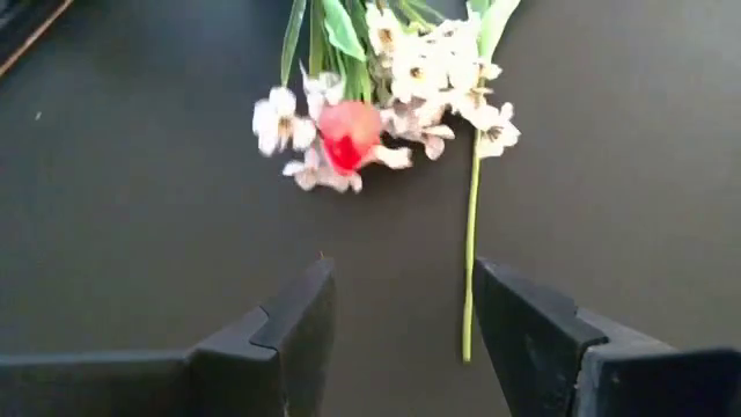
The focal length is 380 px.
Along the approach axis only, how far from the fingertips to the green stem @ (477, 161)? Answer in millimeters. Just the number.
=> 146
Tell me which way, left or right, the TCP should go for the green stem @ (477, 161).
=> right
